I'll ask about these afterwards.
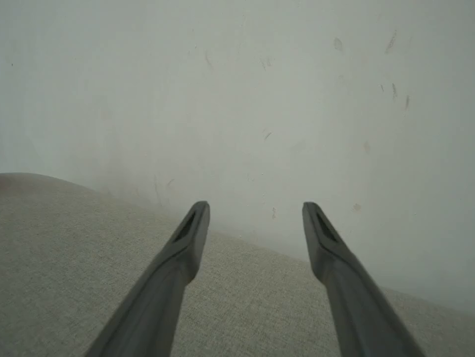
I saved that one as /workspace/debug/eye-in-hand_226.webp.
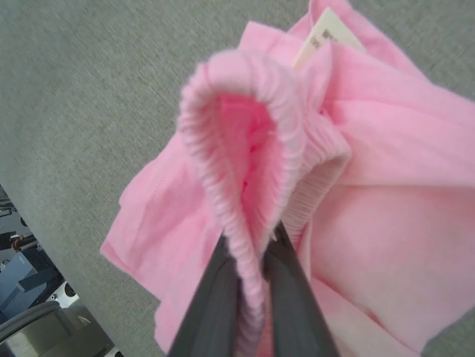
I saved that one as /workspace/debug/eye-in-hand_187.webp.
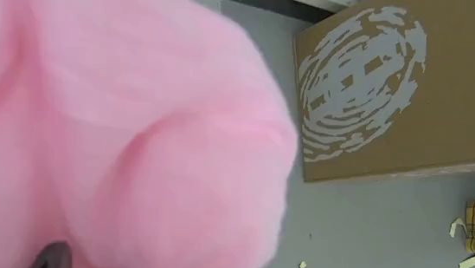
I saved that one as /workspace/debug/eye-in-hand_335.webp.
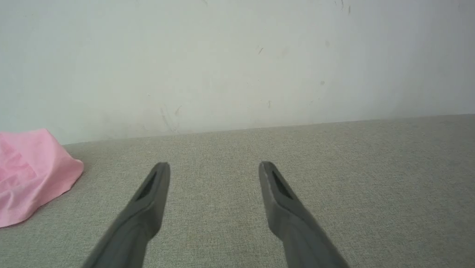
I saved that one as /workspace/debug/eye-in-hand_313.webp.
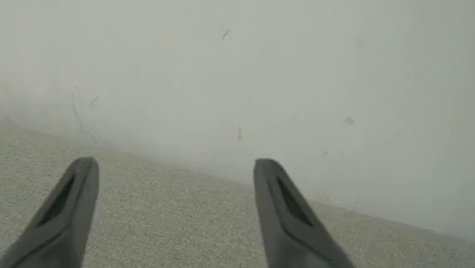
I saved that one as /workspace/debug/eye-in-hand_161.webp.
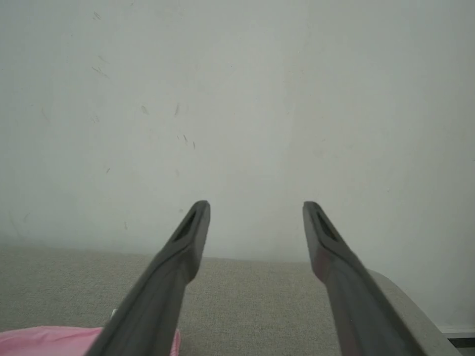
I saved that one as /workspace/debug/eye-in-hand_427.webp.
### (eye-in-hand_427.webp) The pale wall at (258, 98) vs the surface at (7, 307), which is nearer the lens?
surface at (7, 307)

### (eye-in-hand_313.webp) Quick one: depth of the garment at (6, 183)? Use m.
0.269

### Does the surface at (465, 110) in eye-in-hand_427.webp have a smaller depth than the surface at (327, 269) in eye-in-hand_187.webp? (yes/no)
no

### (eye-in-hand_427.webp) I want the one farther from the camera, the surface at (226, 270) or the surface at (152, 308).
surface at (226, 270)

